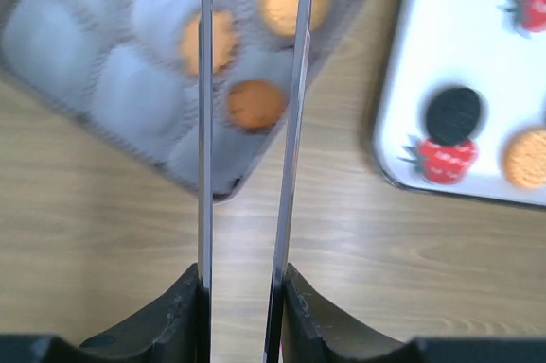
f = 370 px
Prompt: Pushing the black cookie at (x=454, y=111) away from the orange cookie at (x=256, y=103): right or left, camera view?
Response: right

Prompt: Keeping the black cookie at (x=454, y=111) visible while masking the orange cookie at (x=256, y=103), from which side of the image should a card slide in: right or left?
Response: left

